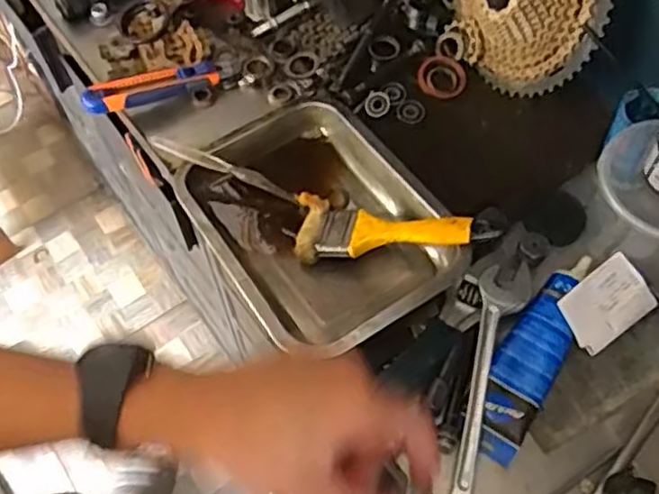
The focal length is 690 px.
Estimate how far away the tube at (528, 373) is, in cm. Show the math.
Edge pixels: (588, 255), (487, 457)
Actual span across the view ≈ 19.2 cm
Span in the image = √((588 − 487)² + (457 − 255)²) = 226 px
Distance = focal length × actual span / span in the image = 690 × 19.2 / 226 = 58.6 cm
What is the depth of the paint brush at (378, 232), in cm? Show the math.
Edge pixels: (303, 224), (469, 242)
Actual span across the view ≈ 14.9 cm
Span in the image = √((469 − 303)² + (242 − 224)²) = 167 px
Distance = focal length × actual span / span in the image = 690 × 14.9 / 167 = 61.6 cm
